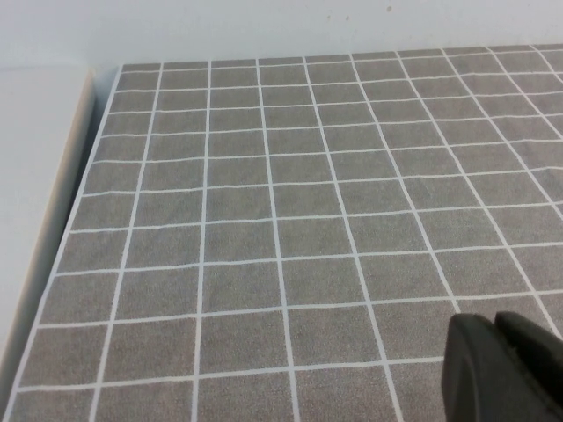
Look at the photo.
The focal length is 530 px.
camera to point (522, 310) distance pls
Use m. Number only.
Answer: 0.31
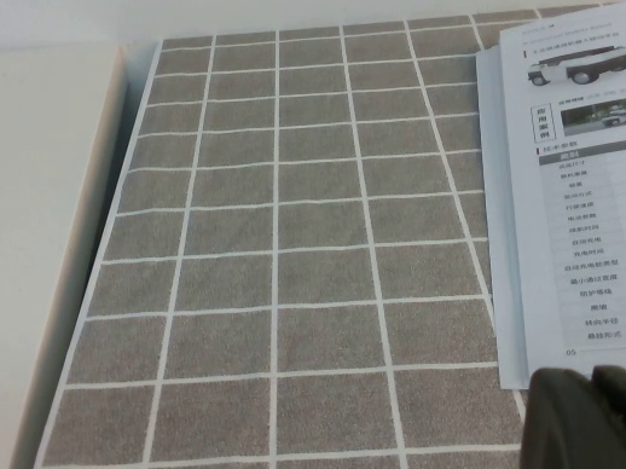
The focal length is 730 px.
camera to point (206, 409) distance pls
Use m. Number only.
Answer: 0.30
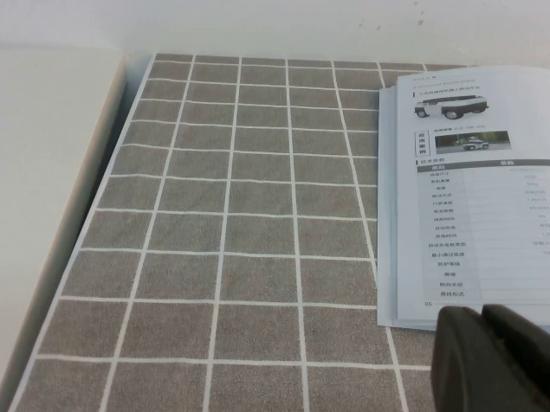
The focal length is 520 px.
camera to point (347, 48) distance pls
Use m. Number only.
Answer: 0.58
